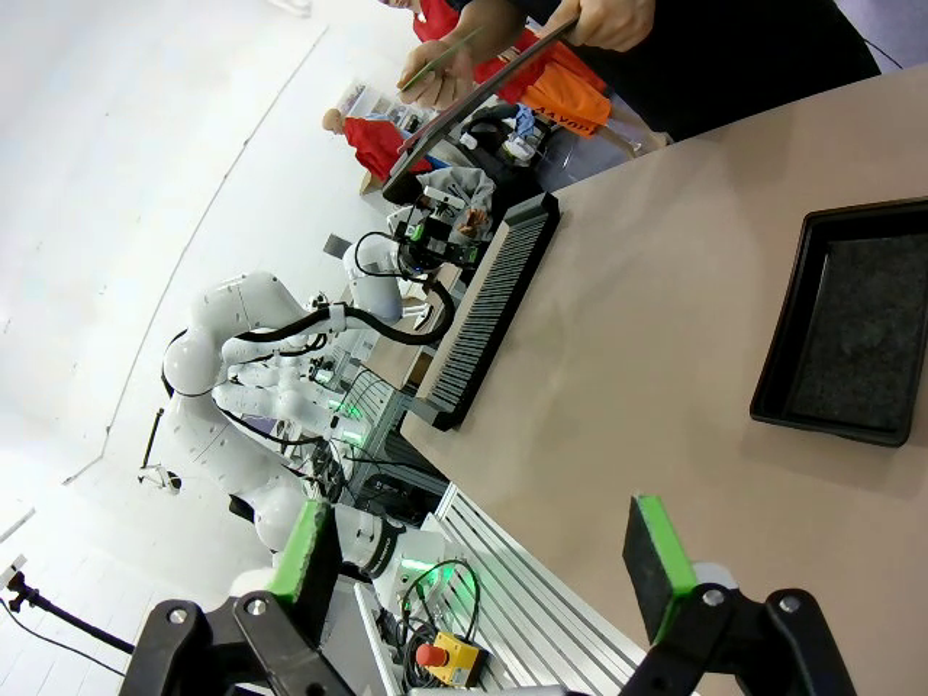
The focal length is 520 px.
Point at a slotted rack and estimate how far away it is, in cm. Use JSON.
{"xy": [486, 311], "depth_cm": 98.9}
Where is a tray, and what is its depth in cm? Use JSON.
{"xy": [848, 326], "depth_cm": 31.7}
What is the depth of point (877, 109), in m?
0.346
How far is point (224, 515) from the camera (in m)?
4.910
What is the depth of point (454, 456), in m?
0.871
